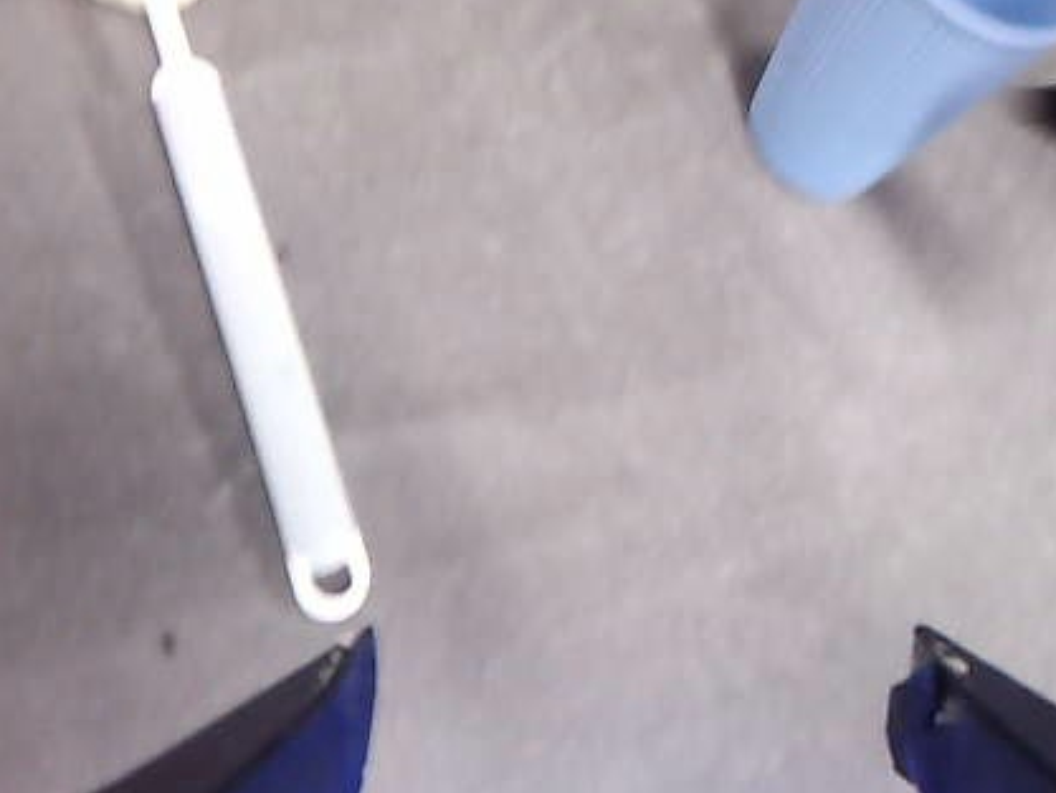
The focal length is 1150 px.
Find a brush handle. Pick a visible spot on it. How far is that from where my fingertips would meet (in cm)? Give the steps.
Where the fingertips would meet: at (641, 669), depth ≈ 13.3 cm
Brush handle: at (327, 563), depth ≈ 30.5 cm
Ahead = object depth - fingertip depth = 30.5 - 13.3 = 17.2 cm
Right of the fingertips ≈ -8.3 cm
Down from the fingertips ≈ 0.7 cm
Straight-line distance = √(ahead² + right² + down²) = √(17.2² + (-8.3)² + 0.7²) = 19.1 cm
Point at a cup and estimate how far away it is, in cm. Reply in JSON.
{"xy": [902, 19], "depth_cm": 32.8}
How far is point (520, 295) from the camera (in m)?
0.363
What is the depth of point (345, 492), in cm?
31.9
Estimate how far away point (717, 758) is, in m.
0.329
